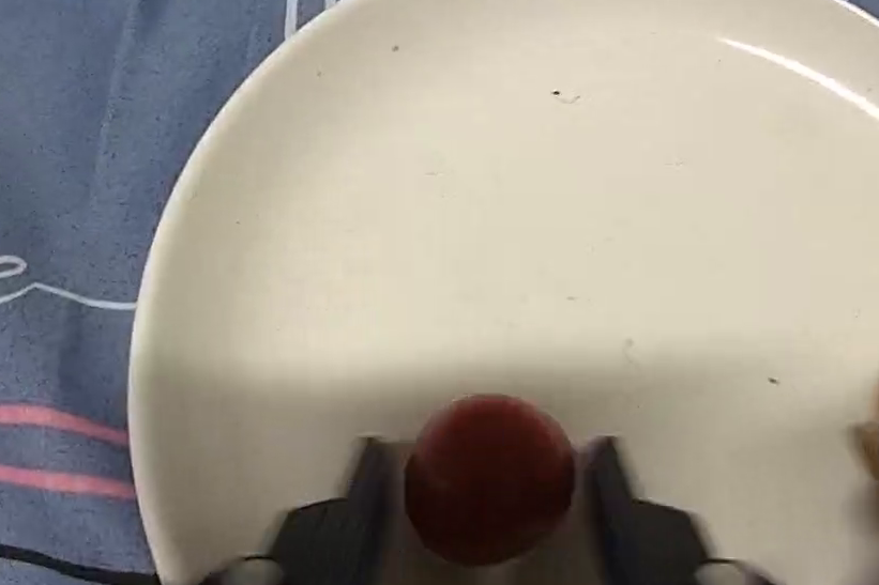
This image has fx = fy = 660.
[request] To pick up the glossy red fruit near (487, 483), how wide is it across? In inches, please. Leave out the unit.
[reply] 1.2
[request] Is the round white plate near (648, 188) farther from the camera than the glossy red fruit near (487, 483), or is it the other way around?
[reply] round white plate
